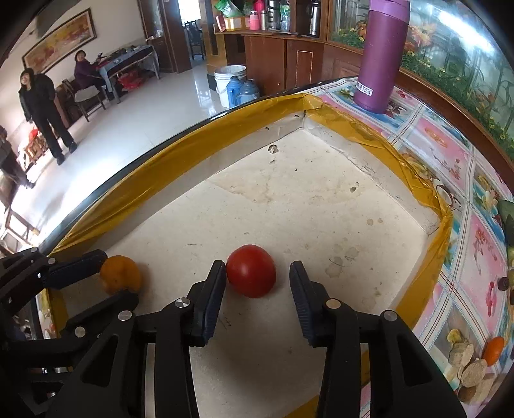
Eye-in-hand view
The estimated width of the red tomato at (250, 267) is 28 millimetres.
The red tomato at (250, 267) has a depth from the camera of 108 millimetres.
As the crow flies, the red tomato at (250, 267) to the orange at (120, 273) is 90 millimetres.
